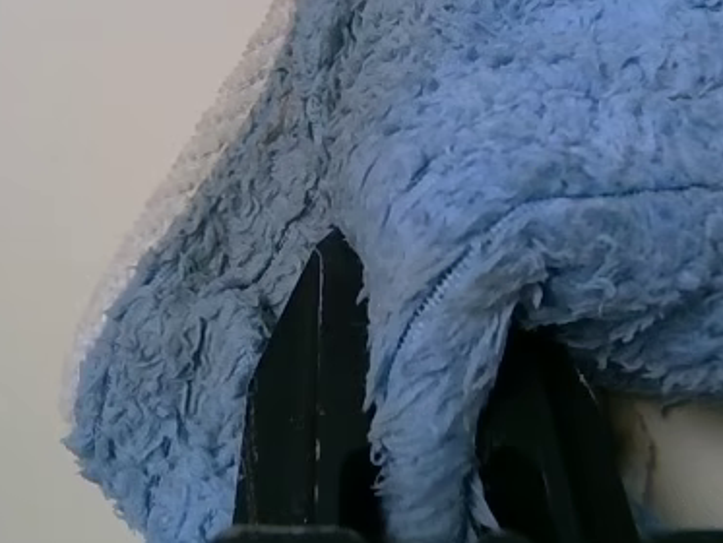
Query: Find the real distance, not the image one, between the point at column 557, row 225 and the blue rag at pixel column 584, row 80. Measure in millimetres.
Result: 21mm
Query: For this image, determine the depth of the blue rag at pixel column 584, row 80.
A. 147mm B. 91mm
Result: B
Query: How far apart are the point at column 547, row 464 and the point at column 233, row 243 in real space, point to point?
A. 89mm B. 57mm
Result: B
Query: How far from the camera would you say the point at column 547, row 464 is?
A. 53mm B. 35mm C. 79mm D. 119mm
Result: C
Query: Along the viewing direction, how far away is the point at column 599, row 105?
A. 331mm B. 171mm C. 46mm D. 89mm
Result: D
Query: What depth would a depth sensor at the camera report for the point at column 658, row 14?
A. 151mm B. 240mm C. 95mm D. 380mm
Result: C
